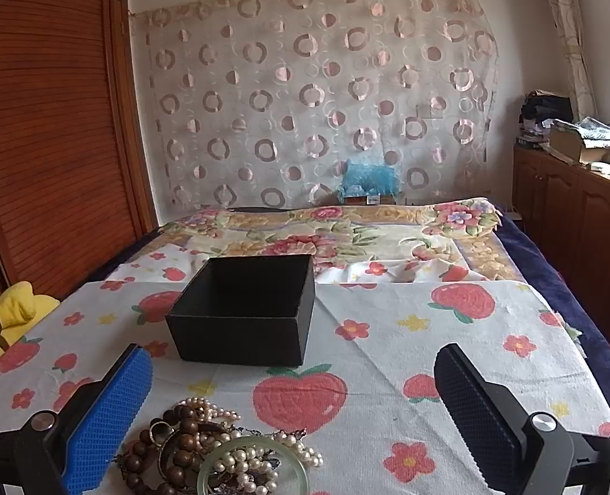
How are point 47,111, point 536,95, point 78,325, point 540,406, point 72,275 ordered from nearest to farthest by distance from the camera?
1. point 540,406
2. point 78,325
3. point 47,111
4. point 72,275
5. point 536,95

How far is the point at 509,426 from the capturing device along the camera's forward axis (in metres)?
0.060

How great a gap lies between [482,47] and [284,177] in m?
1.548

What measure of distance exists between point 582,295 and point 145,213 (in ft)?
6.914

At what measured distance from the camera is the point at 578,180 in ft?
4.069

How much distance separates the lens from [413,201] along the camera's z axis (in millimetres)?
2132

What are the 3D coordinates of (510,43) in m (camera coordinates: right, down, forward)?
(1.306, -1.286, 1.646)

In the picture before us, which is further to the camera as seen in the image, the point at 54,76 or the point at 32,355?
the point at 54,76

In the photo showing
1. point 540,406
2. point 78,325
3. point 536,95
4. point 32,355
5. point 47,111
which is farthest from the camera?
point 536,95

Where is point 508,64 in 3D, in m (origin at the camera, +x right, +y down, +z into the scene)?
(1.294, -1.151, 1.703)

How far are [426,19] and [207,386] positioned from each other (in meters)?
2.206

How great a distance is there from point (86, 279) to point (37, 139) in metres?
0.517

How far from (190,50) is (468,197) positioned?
2.042 m

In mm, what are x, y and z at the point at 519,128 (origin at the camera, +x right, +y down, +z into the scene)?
(1385, -770, 1851)

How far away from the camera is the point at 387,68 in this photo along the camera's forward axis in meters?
1.862

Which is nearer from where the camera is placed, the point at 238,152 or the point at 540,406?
the point at 540,406

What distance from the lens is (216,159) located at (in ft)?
7.270

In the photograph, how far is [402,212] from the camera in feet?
4.684

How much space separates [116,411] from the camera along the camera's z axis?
0.257ft

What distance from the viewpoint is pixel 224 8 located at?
71.26 inches

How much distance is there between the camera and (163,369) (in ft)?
1.036

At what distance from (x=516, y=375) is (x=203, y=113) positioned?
225.8 centimetres

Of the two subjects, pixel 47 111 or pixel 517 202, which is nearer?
pixel 47 111
